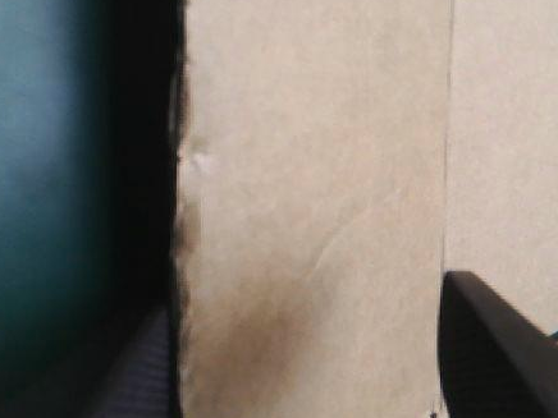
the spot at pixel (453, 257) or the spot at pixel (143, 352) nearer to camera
the spot at pixel (143, 352)
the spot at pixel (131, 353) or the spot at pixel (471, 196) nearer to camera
the spot at pixel (131, 353)
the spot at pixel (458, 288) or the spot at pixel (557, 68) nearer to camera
the spot at pixel (458, 288)
